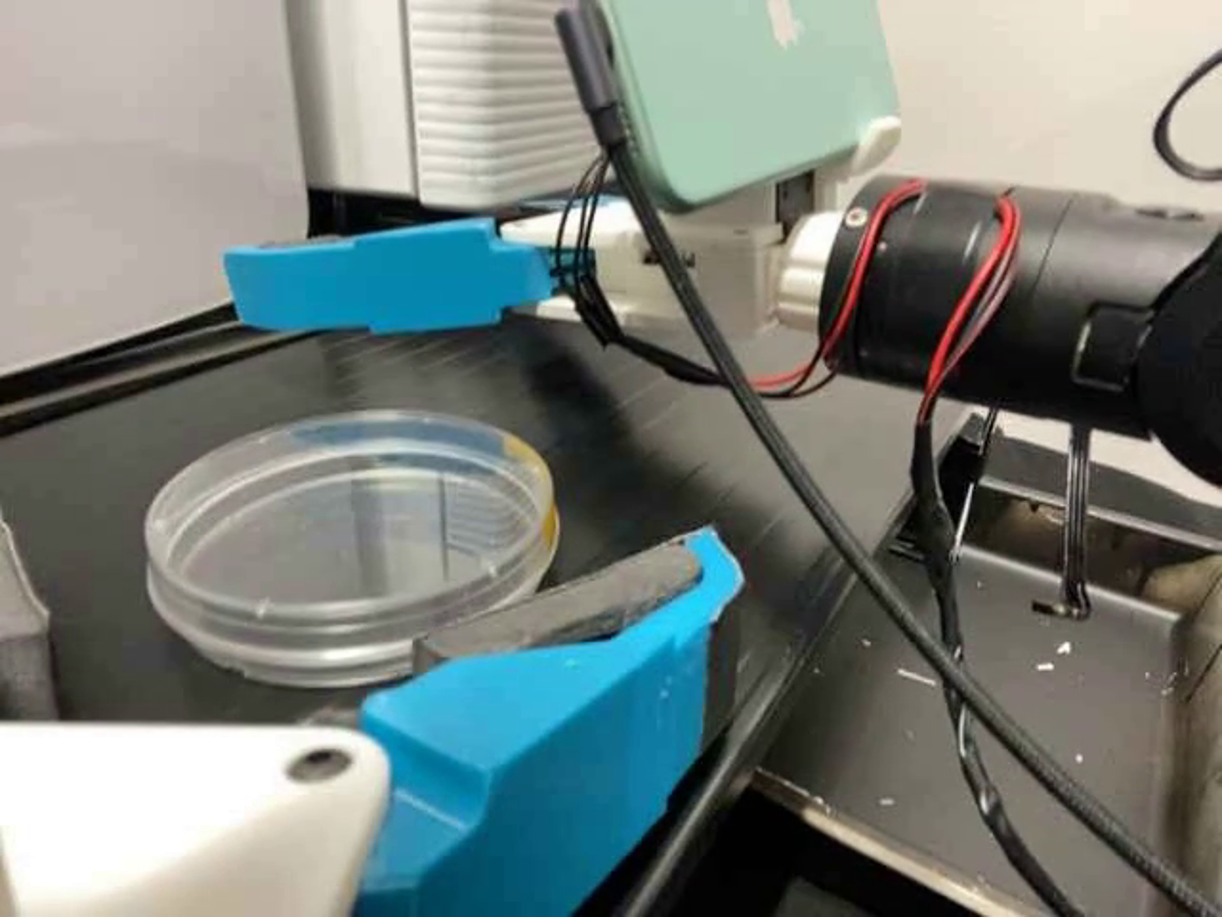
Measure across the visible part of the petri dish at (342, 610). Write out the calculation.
Actual size ≈ 9.1 cm
Opposite edges: (145, 579), (557, 520)
Size in pixels = √((557 - 145)² + (579 - 520)²) = 416 px
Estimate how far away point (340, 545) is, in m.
0.218
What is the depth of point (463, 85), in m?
0.446
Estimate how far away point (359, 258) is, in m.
0.290
